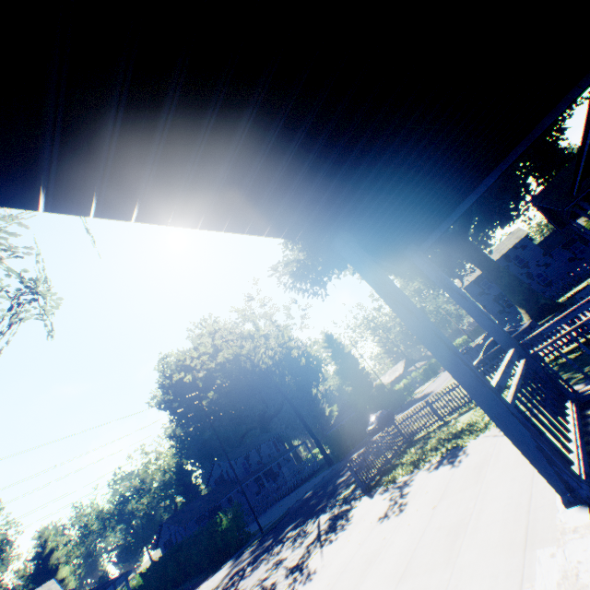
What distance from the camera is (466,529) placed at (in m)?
5.46

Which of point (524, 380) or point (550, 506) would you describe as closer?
point (524, 380)

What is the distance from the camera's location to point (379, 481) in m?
13.0

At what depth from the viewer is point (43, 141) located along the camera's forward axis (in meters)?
1.48

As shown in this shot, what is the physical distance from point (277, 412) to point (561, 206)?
64.0 m

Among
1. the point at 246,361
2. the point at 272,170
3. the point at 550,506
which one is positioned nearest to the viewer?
the point at 272,170

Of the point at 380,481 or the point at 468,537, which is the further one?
the point at 380,481

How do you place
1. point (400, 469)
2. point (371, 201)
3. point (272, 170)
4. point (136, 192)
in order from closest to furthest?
point (136, 192), point (272, 170), point (371, 201), point (400, 469)

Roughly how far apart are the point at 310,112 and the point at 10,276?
11.1 metres

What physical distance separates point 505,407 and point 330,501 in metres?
17.0

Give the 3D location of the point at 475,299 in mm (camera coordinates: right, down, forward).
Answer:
(26690, 614, 43688)

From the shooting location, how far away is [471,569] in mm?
4453

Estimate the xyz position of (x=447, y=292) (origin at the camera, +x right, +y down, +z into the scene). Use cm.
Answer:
(276, -4, 534)

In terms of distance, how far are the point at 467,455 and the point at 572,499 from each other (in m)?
7.43

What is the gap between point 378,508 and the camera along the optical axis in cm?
984

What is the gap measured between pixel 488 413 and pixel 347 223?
8.38ft

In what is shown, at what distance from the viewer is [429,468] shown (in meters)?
10.0

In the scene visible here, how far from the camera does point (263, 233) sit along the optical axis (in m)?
2.98

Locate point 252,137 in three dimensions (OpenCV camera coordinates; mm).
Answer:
(-307, -1124, 2109)

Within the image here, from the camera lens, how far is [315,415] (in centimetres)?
7612

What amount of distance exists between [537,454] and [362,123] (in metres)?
3.35

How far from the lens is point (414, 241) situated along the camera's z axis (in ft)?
18.7

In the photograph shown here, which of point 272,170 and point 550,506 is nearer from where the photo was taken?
point 272,170
